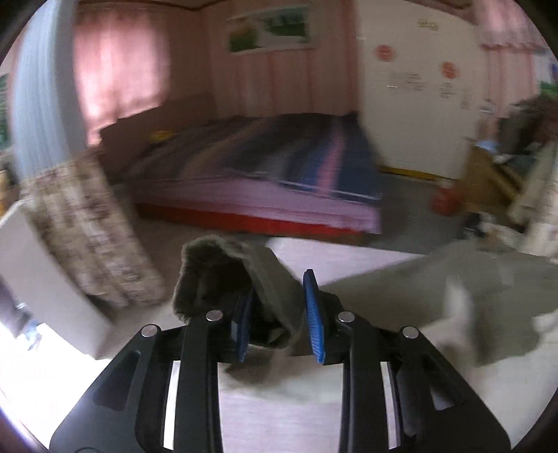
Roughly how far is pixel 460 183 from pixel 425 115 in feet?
2.707

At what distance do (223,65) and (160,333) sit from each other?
3.502 m

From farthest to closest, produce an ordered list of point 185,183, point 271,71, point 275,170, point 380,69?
1. point 271,71
2. point 380,69
3. point 185,183
4. point 275,170

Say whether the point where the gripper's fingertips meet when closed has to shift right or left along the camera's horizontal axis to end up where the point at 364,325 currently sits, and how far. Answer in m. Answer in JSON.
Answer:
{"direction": "right", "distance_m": 0.032}

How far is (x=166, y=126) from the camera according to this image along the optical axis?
218.8cm

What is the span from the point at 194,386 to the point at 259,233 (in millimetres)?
1441

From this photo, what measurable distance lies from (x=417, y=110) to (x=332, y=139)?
3.881 ft

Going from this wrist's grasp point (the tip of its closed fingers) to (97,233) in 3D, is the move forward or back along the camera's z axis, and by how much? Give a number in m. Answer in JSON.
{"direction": "forward", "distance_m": 0.586}

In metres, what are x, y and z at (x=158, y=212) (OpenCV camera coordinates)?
(-1.061, -0.095, 1.684)

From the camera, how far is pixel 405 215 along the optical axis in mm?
1630

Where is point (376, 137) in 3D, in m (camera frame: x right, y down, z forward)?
(1.080, -0.952, 2.099)

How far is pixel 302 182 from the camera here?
1.152 m

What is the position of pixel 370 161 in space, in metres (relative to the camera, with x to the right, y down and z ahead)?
(0.573, -0.387, 1.237)

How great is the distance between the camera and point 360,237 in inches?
49.00

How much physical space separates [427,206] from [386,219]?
567 mm

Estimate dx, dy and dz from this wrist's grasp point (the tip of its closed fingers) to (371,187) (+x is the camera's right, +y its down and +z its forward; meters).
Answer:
(0.489, -0.221, 0.929)

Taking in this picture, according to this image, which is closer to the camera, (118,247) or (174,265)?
(118,247)

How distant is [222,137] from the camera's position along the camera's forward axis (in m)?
1.907

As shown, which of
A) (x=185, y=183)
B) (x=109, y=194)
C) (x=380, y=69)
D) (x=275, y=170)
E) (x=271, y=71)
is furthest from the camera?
(x=271, y=71)

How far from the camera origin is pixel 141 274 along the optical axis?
95.9 centimetres

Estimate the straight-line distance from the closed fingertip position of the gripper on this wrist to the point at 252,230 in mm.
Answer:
1367

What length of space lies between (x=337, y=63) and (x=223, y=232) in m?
2.489

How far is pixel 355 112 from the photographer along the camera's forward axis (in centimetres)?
248.6

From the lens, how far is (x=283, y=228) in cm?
138.6

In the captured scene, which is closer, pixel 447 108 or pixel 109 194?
pixel 109 194

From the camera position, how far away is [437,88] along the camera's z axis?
148.0 centimetres

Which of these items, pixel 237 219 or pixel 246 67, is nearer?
pixel 237 219
